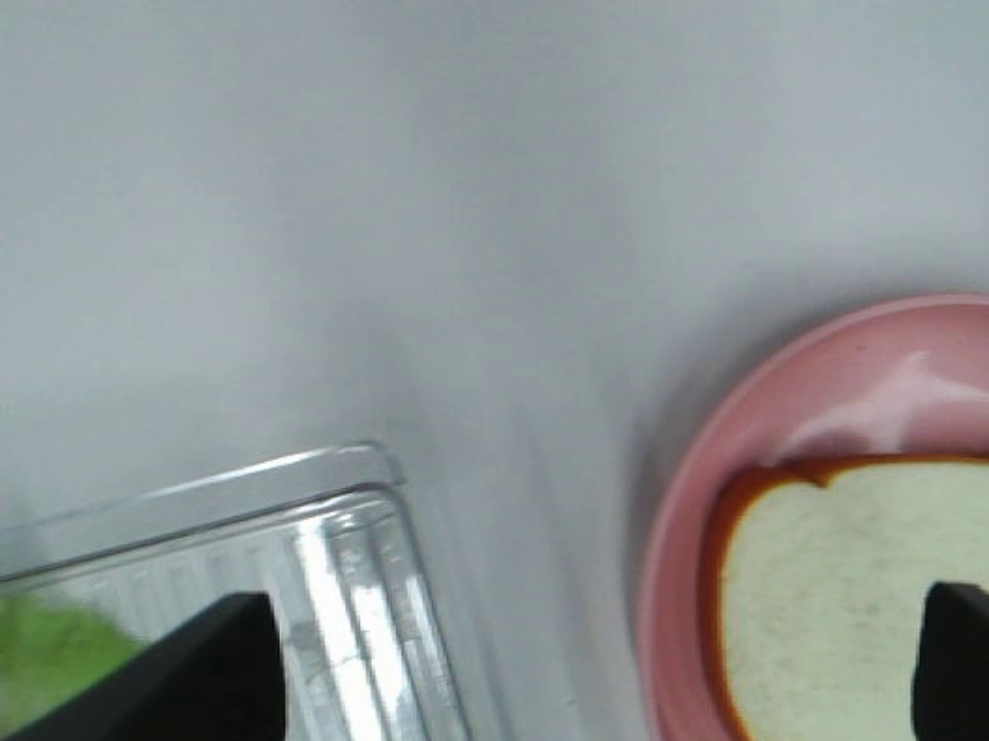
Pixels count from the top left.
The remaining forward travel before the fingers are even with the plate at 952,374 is 0.182 m.
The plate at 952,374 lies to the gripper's right.
